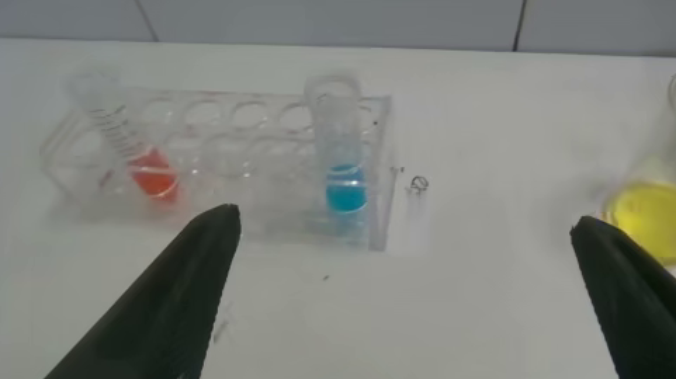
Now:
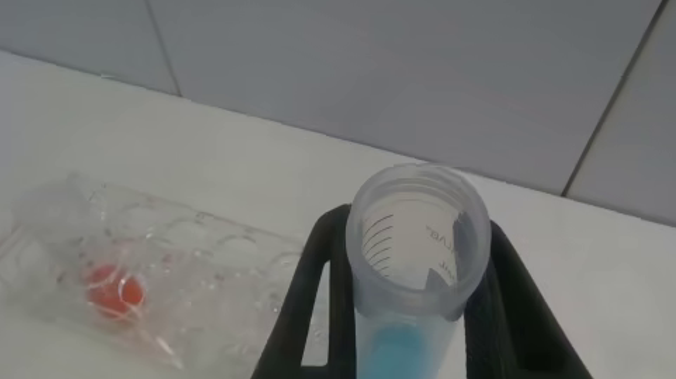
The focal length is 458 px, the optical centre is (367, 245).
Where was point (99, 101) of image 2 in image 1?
[86, 57]
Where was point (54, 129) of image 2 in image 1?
[52, 87]
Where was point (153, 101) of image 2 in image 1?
[137, 47]
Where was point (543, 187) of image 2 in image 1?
[495, 47]
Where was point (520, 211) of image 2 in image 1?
[479, 68]
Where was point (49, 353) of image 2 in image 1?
[110, 241]
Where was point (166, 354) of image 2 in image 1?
hidden
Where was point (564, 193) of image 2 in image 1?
[514, 48]
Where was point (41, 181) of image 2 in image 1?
[56, 127]
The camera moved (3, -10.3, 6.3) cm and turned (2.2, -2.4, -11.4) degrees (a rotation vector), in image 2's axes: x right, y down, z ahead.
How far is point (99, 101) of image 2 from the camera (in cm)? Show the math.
Match in image 1: (86, 57)
Lens distortion: small
Without the rotation = (86, 57) rotated by (-2.2, 2.4, 11.4) degrees = (155, 33)
Shift in y = 33 - 101 = -68 px
Pixels from centre = 33 - 245 = -212 px
Depth = (focal length * move down - pixels from centre * move ahead) / shift = (458 * (-10.3) - (-212) * 6.3) / (-68) = (-4717.4 - (-1335.6)) / (-68) = -3381.8 / (-68) = 49.7 cm
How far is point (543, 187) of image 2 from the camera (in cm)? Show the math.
Match in image 1: (495, 47)
Lens distortion: small
Without the rotation = (495, 47) rotated by (-2.2, 2.4, 11.4) degrees = (549, 96)
Shift in y = 96 - 187 = -91 px
Pixels from centre = 96 - 245 = -149 px
Depth = (focal length * move down - pixels from centre * move ahead) / shift = (458 * (-10.3) - (-149) * 6.3) / (-91) = (-4717.4 - (-938.7)) / (-91) = -3778.7 / (-91) = 41.5 cm
